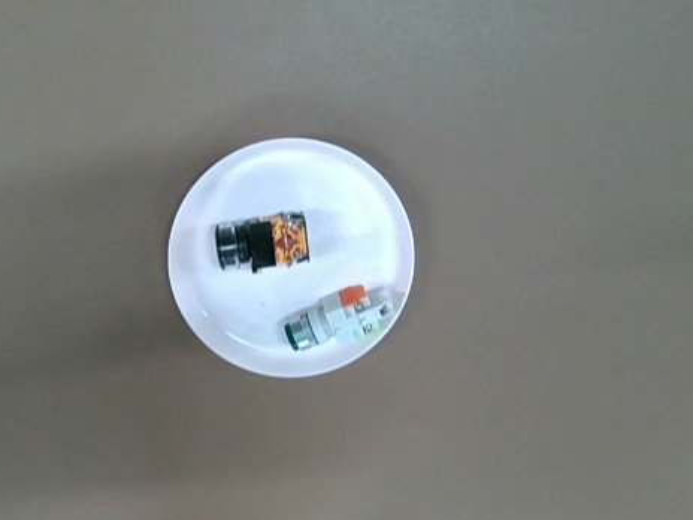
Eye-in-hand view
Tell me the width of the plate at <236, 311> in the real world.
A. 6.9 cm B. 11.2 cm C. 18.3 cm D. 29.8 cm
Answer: C
